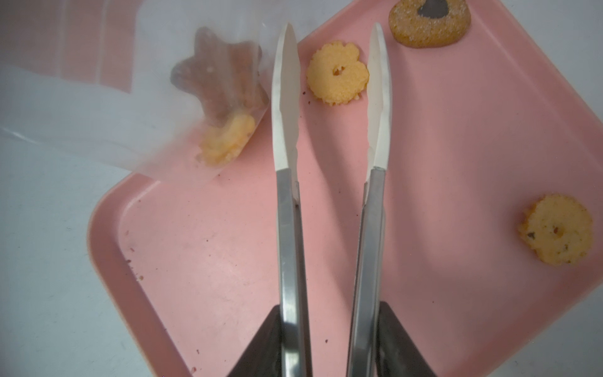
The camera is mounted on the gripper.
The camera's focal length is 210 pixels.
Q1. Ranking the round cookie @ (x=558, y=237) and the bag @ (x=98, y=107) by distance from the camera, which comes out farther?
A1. the bag

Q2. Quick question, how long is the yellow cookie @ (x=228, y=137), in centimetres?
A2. 4.4 cm

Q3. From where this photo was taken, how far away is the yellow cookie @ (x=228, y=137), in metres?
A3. 0.141 m

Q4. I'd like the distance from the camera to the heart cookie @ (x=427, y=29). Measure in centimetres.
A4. 15.1 cm

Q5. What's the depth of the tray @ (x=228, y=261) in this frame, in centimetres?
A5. 14.6 cm

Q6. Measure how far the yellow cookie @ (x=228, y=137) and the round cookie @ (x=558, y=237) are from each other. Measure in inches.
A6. 8.6 in

